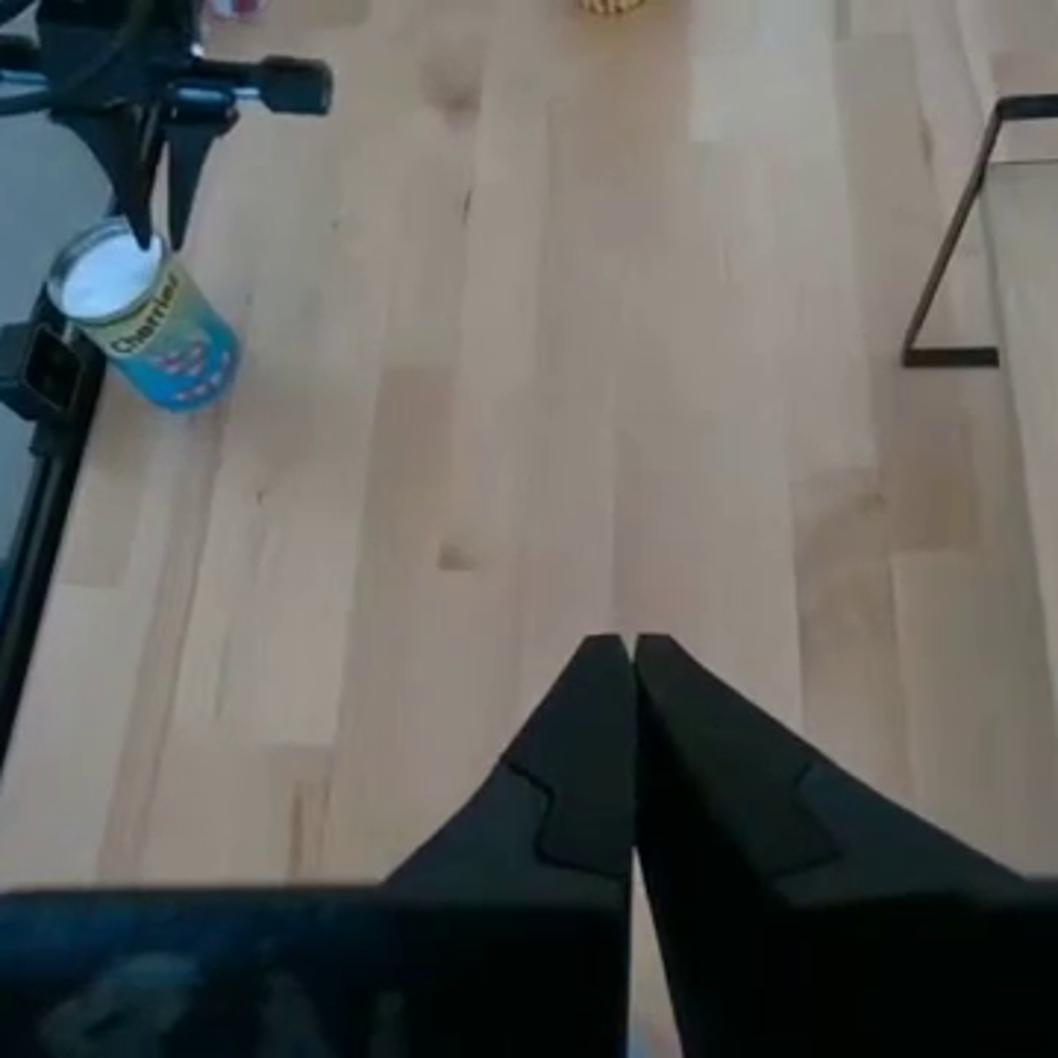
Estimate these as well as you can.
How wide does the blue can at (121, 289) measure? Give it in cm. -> around 6.5 centimeters
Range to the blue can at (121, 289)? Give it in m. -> around 0.502 meters
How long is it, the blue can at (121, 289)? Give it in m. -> around 0.117 meters
